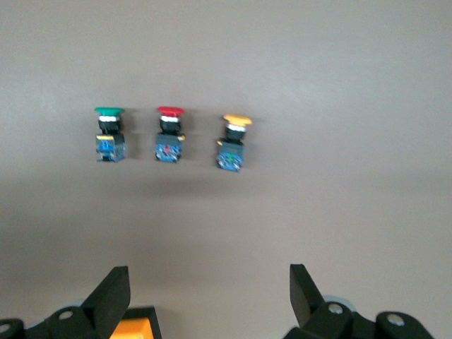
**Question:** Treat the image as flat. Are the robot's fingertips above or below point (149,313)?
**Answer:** In the image, the robot's fingertips are above point (149,313).

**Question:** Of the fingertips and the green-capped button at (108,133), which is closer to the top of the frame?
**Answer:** The green-capped button at (108,133) is closer to the top edge than the fingertips.

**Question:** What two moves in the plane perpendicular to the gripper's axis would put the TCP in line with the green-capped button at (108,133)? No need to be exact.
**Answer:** You'd move 16 cm left and 9 cm up.

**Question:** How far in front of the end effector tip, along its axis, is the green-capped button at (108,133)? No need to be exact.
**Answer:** About 24 cm, forward only.

